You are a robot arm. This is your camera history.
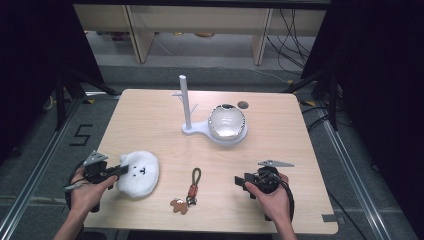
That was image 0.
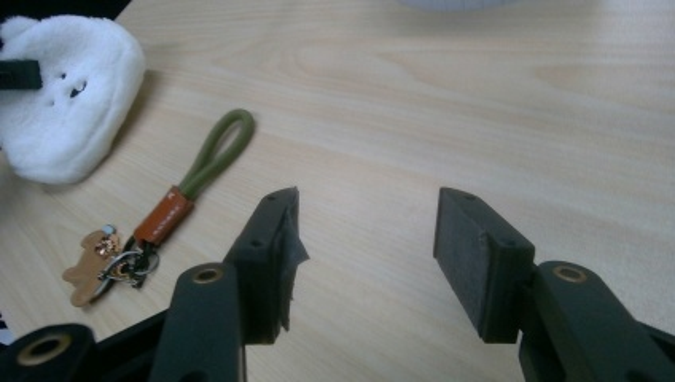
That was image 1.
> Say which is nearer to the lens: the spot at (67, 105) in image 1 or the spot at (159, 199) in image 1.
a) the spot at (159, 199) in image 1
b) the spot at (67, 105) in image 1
a
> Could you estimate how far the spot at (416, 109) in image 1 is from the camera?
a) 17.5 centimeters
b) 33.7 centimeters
a
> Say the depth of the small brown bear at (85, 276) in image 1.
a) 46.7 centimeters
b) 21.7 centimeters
b
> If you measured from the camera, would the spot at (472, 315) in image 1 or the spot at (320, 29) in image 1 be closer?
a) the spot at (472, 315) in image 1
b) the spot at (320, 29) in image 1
a
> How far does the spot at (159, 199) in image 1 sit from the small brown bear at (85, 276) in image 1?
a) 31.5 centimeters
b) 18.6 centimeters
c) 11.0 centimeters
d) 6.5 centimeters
d
